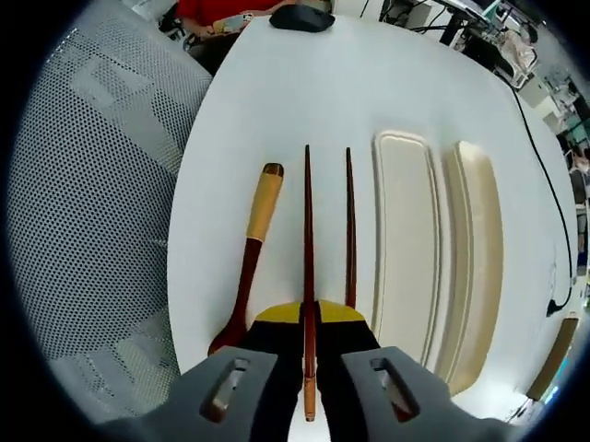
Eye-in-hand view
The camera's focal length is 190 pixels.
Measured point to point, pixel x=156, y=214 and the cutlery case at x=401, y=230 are 20.7 cm apart.
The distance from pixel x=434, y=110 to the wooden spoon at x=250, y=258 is 23.1 cm.
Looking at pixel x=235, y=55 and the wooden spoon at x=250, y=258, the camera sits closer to the wooden spoon at x=250, y=258.
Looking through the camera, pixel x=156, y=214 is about 14.1 cm away.
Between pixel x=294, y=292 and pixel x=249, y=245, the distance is 4.4 cm.
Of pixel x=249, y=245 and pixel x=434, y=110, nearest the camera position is pixel x=249, y=245.
